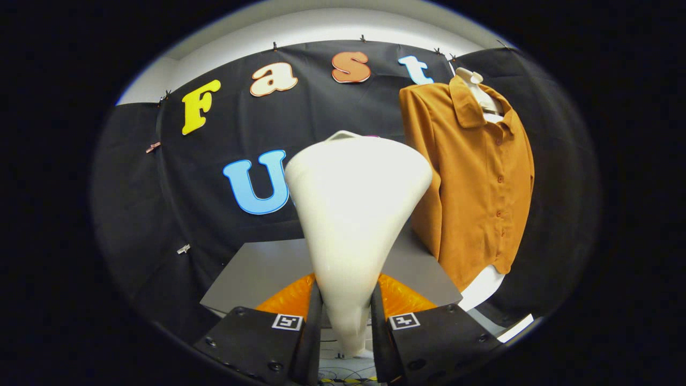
Q1. The grey tabletop at (256, 273) and the orange-brown button-up shirt at (477, 177): which one is nearer to the camera? Return JSON.
A1. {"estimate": "orange-brown button-up shirt"}

Q2. Pixel (335, 287) and pixel (461, 234): which one is nearer to the camera? Return JSON.
A2. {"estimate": "pixel (335, 287)"}

Q3. Pixel (423, 98) and pixel (289, 202): which one is nearer to the camera? Return JSON.
A3. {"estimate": "pixel (423, 98)"}

Q4. Pixel (407, 106) and pixel (401, 139): which one is nearer to the camera? Return JSON.
A4. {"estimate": "pixel (407, 106)"}

Q5. How far back from the lens is pixel (329, 251), in cm? Return JSON.
A5. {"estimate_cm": 11.2}

Q6. What is the distance between the grey tabletop at (256, 273) and the orange-brown button-up shirt at (477, 177), measured point to point, in cm? Return JSON.
A6. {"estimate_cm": 54.9}

Q7. I'd like to know the distance between pixel (289, 202) and pixel (329, 251). Give it in cm. Return JSON.
A7. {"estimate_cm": 76.5}

